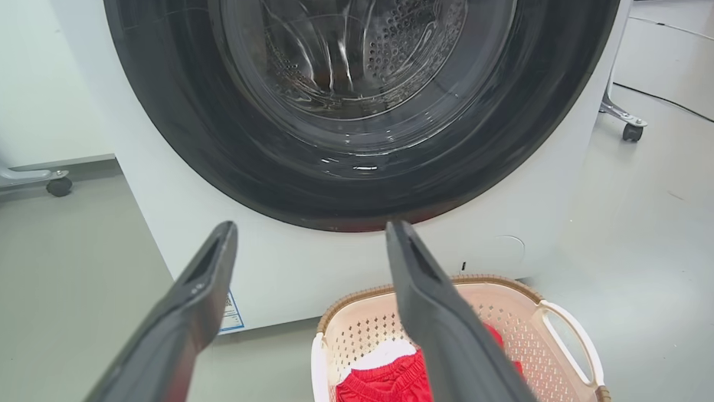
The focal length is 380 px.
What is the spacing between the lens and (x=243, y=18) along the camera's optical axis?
370mm

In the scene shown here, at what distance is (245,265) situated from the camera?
0.54 metres

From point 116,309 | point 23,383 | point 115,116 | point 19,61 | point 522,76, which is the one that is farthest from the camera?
point 19,61

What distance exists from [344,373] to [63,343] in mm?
539

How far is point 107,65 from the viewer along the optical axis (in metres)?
0.36

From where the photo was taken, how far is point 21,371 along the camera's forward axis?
0.56m

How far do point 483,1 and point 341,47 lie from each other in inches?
6.39

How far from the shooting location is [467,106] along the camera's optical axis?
0.48 meters

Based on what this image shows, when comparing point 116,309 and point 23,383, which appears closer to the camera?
point 23,383

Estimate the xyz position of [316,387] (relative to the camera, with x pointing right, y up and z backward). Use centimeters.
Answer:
(-4.6, -21.2, -40.9)

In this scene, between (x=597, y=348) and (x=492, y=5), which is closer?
(x=492, y=5)

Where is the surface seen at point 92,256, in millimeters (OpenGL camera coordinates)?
(-636, -133, -818)

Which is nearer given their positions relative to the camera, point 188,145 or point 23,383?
point 188,145

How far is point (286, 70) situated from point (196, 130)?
4.91 inches

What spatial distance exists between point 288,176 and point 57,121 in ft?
3.50

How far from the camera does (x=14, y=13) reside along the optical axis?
86.6 centimetres

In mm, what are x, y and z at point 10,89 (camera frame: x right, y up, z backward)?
(-1015, 334, -970)

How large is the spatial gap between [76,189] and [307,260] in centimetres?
98.9

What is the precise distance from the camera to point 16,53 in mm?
921

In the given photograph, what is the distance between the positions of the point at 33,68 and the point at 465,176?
1.21 m

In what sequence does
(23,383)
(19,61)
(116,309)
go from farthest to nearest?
1. (19,61)
2. (116,309)
3. (23,383)

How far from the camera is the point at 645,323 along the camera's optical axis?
67.3 centimetres

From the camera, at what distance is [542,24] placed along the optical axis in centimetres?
43.0
